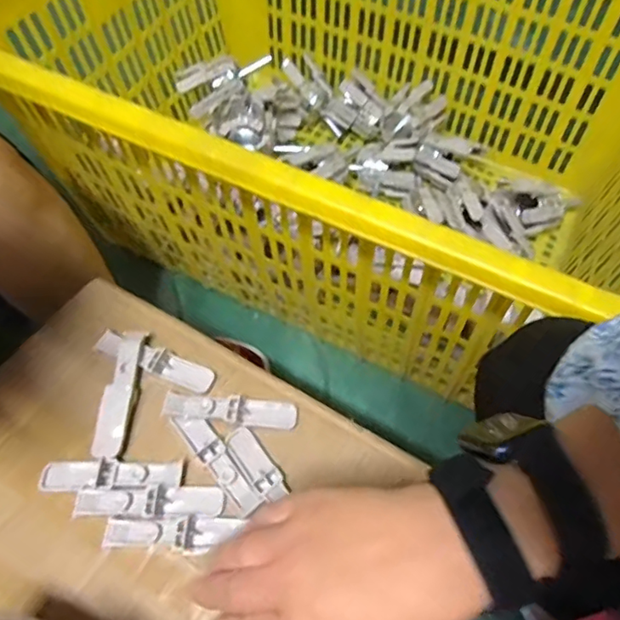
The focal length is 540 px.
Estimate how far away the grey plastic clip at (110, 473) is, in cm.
38.9
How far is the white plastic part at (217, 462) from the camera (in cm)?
39.5
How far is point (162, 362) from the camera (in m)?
0.43
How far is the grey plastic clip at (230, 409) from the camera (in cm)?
41.5
